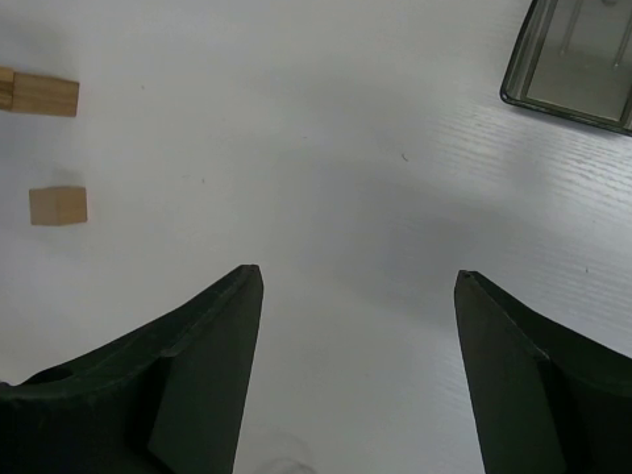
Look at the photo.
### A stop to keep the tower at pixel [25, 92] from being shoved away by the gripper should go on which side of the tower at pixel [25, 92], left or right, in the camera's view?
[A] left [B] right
A

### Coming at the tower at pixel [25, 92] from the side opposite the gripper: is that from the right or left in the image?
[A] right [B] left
B

